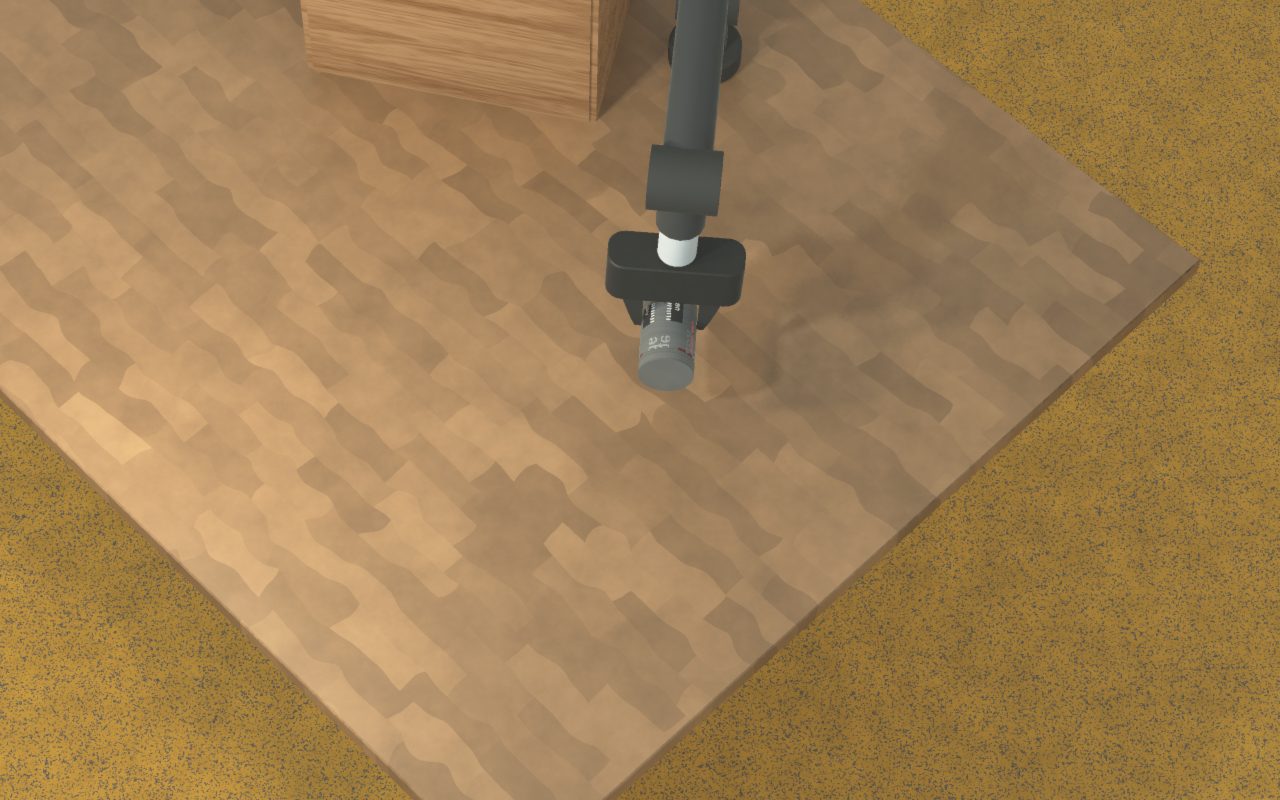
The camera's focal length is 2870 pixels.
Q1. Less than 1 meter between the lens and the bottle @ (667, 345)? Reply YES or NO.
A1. NO

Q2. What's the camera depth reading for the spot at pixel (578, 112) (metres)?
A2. approx. 3.54 meters

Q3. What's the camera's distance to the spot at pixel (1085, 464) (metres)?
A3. approx. 4.33 meters

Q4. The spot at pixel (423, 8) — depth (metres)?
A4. approx. 3.43 meters

